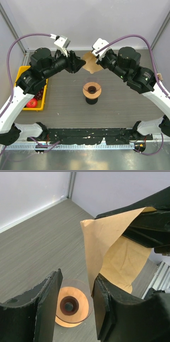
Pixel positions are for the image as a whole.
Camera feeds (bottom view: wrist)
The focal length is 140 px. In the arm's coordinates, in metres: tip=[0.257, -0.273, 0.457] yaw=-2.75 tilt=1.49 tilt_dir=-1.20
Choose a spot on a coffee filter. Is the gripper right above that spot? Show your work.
Coffee filter: pixel (107, 243)
Spot straight below the gripper: (54, 330)
Gap right in the picture ≈ 0.017 m
Gap up in the picture ≈ 0.005 m
Picture right, in the arm's axes = (cos(yaw), sin(yaw)) = (cos(-2.75), sin(-2.75)) = (-0.924, -0.382)
Picture up, in the arm's axes = (-sin(yaw), cos(yaw)) = (0.382, -0.924)
Move = gap right × picture right + gap up × picture up = 0.017 × (-0.924, -0.382) + 0.005 × (0.382, -0.924) = (-0.014, -0.011) m
New position = tip + move = (0.257, -0.273) + (-0.014, -0.011) = (0.243, -0.284) m
Length of the move = √((-0.014)² + (-0.011)²) = 0.018 m
Lined up (within 0.02 m)? 0.018 < 0.02, so yes
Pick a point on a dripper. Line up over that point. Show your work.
Dripper: pixel (80, 296)
Spot straight below the gripper: (54, 330)
Gap right in the picture ≈ 0.065 m
Gap up in the picture ≈ 0.080 m
Picture right, in the arm's axes = (cos(yaw), sin(yaw)) = (cos(-2.75), sin(-2.75)) = (-0.924, -0.382)
Picture up, in the arm's axes = (-sin(yaw), cos(yaw)) = (0.382, -0.924)
Move = gap right × picture right + gap up × picture up = 0.065 × (-0.924, -0.382) + 0.080 × (0.382, -0.924) = (-0.030, -0.099) m
New position = tip + move = (0.257, -0.273) + (-0.030, -0.099) = (0.227, -0.372) m
Length of the move = √((-0.030)² + (-0.099)²) = 0.103 m
Lined up before the move (within 0.02 m)? 0.103 ≥ 0.02, so no
